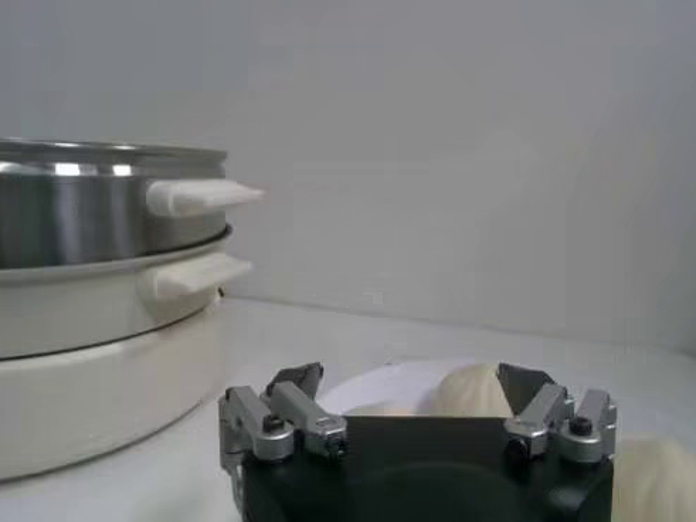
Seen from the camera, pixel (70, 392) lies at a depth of 32 cm.
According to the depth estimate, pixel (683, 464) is 27 cm from the camera.
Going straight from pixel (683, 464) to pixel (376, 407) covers 22 cm.
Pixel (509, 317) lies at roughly 60 cm from the camera.
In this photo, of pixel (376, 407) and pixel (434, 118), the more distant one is pixel (434, 118).
